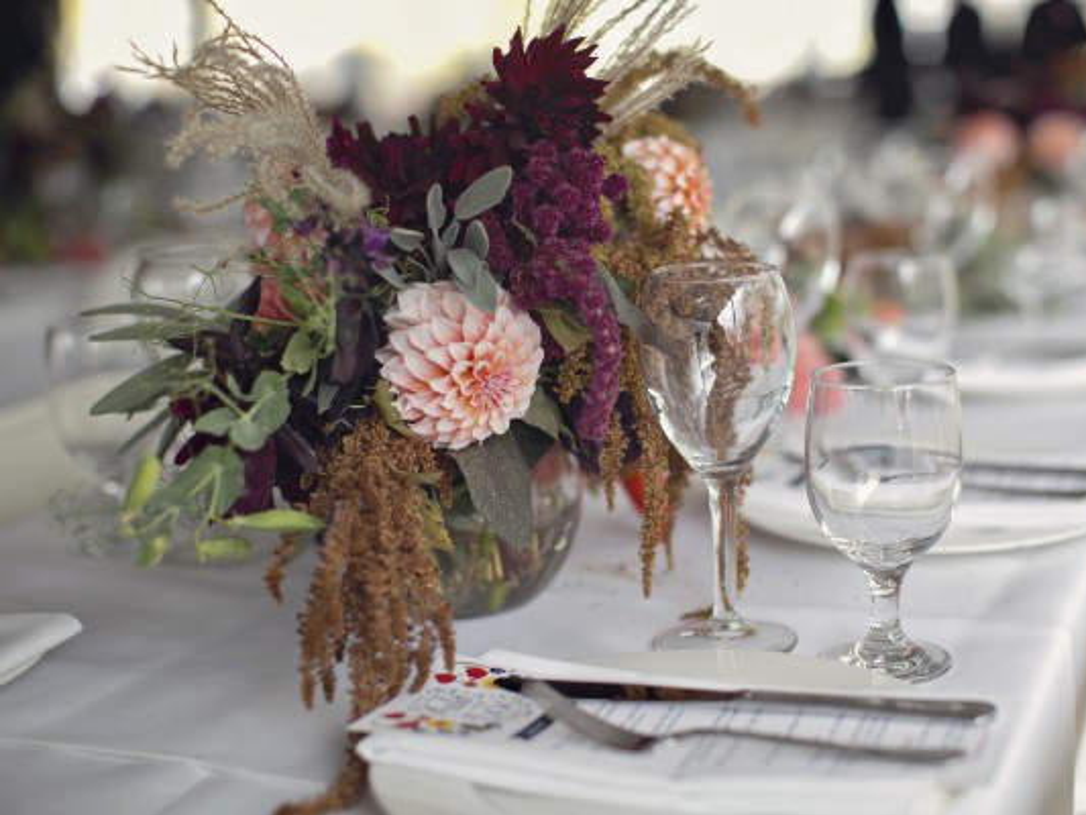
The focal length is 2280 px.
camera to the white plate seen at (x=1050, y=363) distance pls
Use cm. 181.9 cm
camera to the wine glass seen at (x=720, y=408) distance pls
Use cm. 118.0 cm
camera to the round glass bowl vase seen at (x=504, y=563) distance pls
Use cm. 127.2 cm
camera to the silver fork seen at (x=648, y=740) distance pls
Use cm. 103.9 cm
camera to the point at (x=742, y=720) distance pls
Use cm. 105.8 cm
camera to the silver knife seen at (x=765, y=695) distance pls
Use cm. 107.3 cm
